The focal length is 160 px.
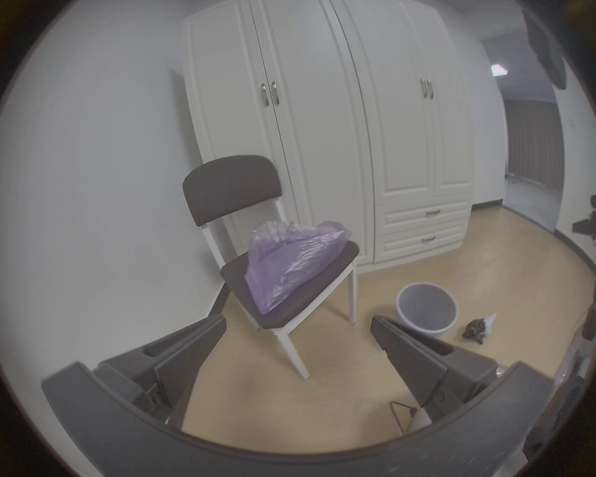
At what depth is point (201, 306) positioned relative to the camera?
0.779 meters

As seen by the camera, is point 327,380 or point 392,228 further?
point 392,228

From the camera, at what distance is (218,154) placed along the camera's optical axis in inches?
25.99

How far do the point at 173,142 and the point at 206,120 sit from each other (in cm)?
33.6

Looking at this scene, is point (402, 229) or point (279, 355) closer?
point (279, 355)

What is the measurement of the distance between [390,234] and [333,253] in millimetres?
625

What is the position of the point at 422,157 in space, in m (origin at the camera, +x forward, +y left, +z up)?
(0.653, -0.648, 0.425)

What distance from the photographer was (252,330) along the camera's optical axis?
2.525 feet

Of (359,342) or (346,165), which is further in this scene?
(346,165)

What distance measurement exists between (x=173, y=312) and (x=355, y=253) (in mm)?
803

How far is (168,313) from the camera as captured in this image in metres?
0.548

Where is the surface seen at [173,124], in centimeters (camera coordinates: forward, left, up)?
(70.1, 76.4, 71.1)

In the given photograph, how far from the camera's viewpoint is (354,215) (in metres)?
0.804

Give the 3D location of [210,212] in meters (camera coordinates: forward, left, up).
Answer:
(0.505, 0.296, 0.091)

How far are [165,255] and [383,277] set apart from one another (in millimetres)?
1193

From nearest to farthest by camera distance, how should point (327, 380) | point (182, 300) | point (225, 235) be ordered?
point (327, 380) < point (182, 300) < point (225, 235)

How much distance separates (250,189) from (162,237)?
1.589 ft

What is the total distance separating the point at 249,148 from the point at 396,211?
81.3 centimetres

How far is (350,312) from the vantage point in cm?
66.2

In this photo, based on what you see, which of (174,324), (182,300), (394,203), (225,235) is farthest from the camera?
(225,235)

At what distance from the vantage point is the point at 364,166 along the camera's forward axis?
69.0 centimetres

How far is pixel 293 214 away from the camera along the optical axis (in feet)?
2.628

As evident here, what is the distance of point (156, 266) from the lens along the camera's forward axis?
555mm
